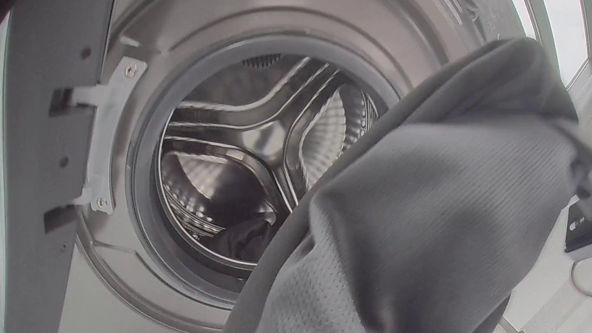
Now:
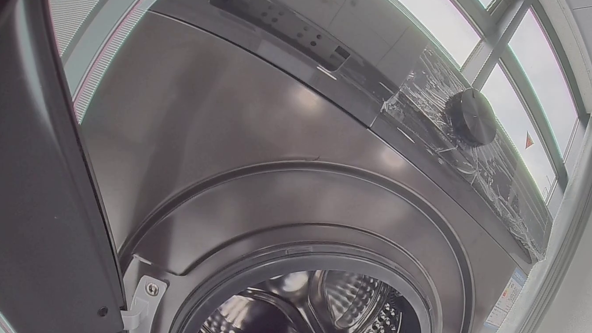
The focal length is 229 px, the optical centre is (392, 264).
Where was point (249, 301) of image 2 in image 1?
[220, 163]
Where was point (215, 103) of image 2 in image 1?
out of view
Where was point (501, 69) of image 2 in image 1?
out of view
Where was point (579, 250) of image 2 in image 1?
hidden
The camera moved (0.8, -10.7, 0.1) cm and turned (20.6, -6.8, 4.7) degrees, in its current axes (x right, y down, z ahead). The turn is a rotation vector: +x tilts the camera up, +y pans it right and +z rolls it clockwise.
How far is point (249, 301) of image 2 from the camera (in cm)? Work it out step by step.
Match in image 1: (220, 163)
Lens distortion: too large to triangulate
Estimated depth ≈ 44.7 cm
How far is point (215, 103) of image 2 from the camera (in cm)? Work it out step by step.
Match in image 1: out of view, so can't triangulate
Estimated depth ≈ 11.0 cm
